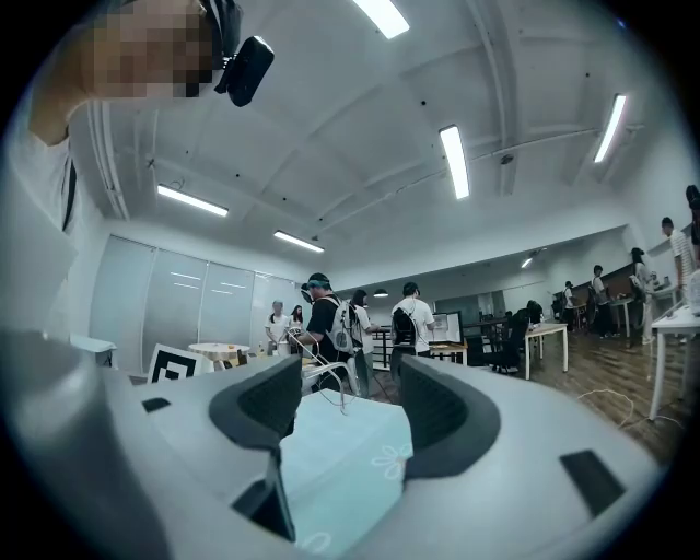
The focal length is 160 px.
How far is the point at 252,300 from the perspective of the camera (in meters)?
3.882

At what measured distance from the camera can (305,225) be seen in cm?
405.2

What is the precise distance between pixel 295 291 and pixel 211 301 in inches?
92.19

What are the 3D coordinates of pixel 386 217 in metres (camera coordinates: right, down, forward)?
(0.925, -1.467, 3.822)

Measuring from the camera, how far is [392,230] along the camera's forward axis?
4.010 meters

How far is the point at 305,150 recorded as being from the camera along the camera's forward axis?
7.260ft

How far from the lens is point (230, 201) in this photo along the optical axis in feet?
10.014

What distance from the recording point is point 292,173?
103.85 inches

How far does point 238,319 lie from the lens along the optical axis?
3.541m

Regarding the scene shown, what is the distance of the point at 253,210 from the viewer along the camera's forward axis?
3.423m

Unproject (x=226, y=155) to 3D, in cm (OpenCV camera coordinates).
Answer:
(-204.7, -205.6, 203.4)

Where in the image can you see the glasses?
[331, 368]

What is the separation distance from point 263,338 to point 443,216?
17.152 feet

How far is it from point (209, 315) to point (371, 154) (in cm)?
458.9

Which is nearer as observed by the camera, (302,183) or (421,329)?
(421,329)

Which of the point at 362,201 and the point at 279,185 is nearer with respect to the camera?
the point at 279,185

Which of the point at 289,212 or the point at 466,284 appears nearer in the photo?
the point at 289,212

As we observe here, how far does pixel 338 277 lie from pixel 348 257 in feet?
2.184
